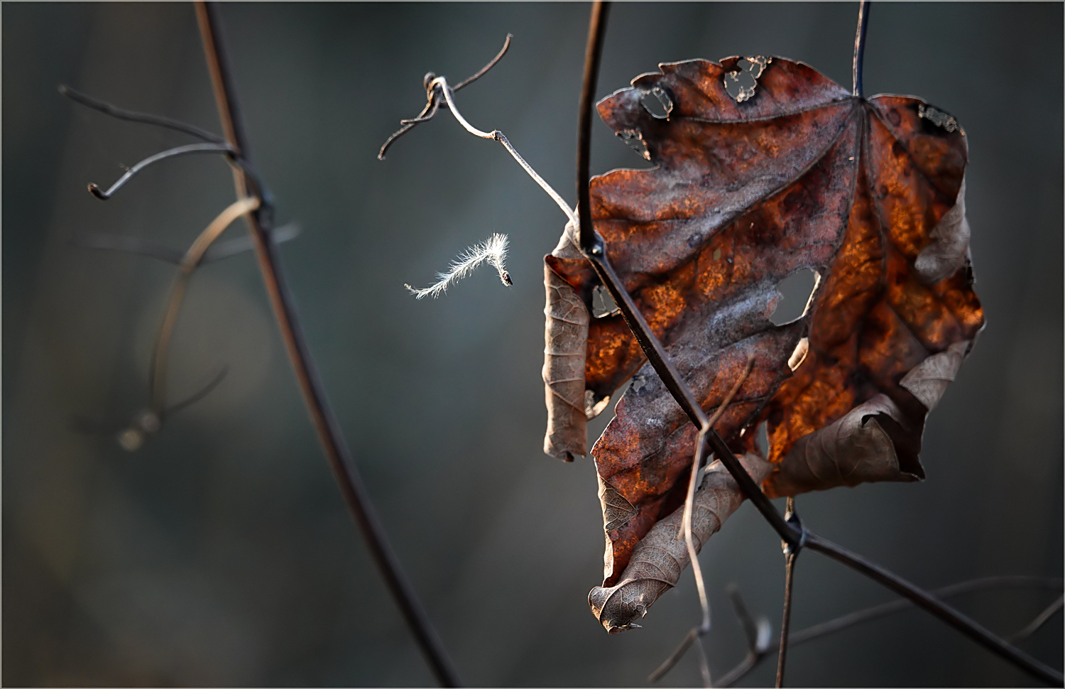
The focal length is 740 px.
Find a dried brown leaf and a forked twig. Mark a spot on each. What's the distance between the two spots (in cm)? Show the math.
Dried brown leaf: pixel (734, 266), depth ≈ 11.2 cm
Forked twig: pixel (437, 98), depth ≈ 11.4 cm
Difference across the image ≈ 5.2 cm
Depth difference = 11.4 − 11.2 = 0.2 cm
Total distance = √(difference across the image² + depth difference²) = √(5.2² + 0.2²) = 5.2 cm
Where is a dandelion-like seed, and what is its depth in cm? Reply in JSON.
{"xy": [470, 266], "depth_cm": 11.3}
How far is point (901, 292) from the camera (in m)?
0.123
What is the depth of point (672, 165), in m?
0.109
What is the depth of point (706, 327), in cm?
11.1
